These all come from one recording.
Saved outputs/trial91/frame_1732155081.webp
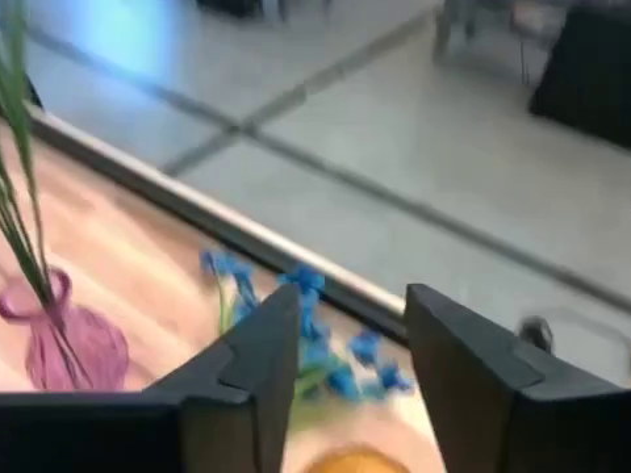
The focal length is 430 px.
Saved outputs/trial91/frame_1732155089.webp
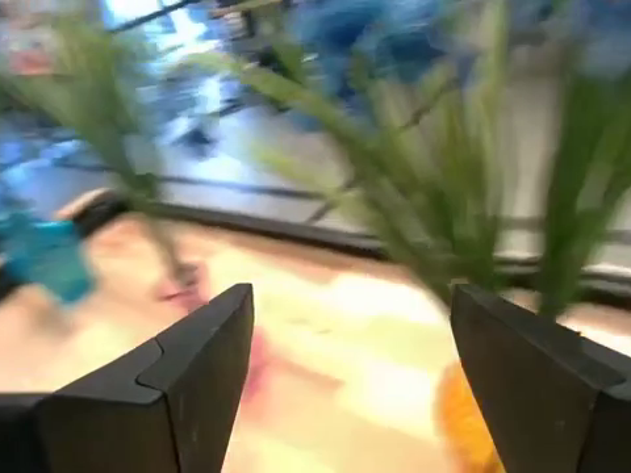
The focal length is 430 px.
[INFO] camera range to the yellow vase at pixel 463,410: 0.19 metres
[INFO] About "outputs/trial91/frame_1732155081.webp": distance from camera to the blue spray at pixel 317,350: 0.32 metres
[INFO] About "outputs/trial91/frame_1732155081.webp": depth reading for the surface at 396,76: 2.56 metres
